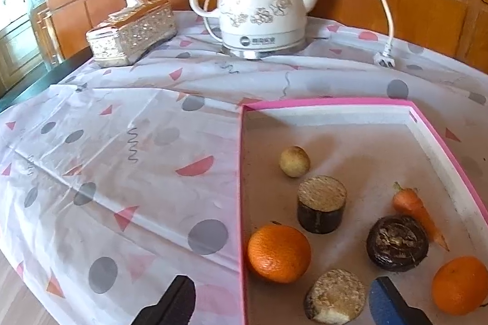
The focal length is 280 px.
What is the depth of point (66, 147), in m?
0.290
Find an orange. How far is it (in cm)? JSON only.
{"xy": [461, 283], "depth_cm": 14.2}
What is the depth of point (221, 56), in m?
0.418
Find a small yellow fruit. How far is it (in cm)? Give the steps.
Location: (295, 163)
Opposite edges: (280, 168), (307, 155)
Apparent span = √((307 − 280)² + (168 − 155)²) = 30 px
Physical span ≈ 2.4 cm
Depth = focal length × physical span / apparent span = 280 × 2.4 / 30 = 22.4 cm
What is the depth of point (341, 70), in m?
0.332
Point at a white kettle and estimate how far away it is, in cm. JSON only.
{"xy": [264, 5], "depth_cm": 34.0}
